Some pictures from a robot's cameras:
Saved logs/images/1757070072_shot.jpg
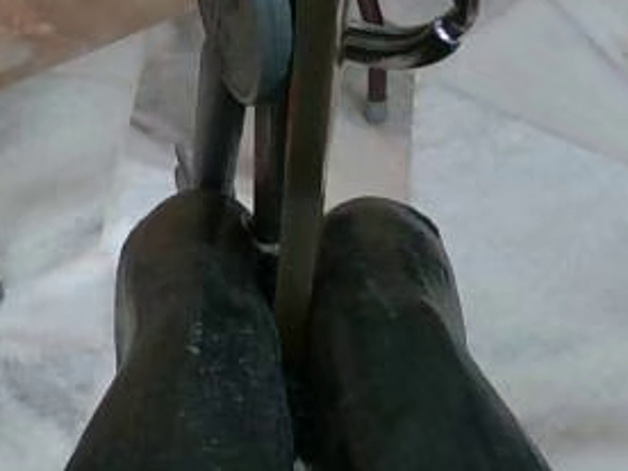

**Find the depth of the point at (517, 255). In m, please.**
roughly 0.967 m

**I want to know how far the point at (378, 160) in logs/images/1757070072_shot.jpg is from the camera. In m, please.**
roughly 0.996 m

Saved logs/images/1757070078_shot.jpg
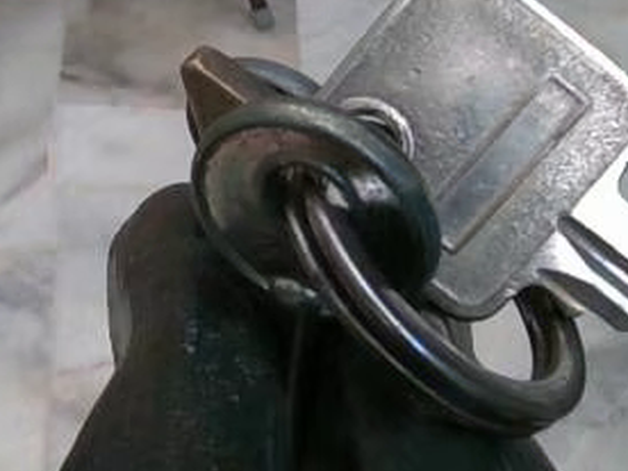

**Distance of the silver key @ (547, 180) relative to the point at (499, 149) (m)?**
roughly 0.005 m

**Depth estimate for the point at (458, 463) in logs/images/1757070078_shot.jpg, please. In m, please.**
roughly 0.063 m

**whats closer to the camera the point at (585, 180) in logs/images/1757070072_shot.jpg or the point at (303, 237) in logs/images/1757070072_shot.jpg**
the point at (303, 237) in logs/images/1757070072_shot.jpg

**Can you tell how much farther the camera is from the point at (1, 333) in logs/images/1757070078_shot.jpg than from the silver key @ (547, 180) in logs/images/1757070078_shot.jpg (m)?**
roughly 0.868 m

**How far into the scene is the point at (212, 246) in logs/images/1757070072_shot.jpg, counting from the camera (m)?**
roughly 0.080 m

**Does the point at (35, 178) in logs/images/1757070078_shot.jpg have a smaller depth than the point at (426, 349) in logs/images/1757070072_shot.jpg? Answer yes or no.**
no

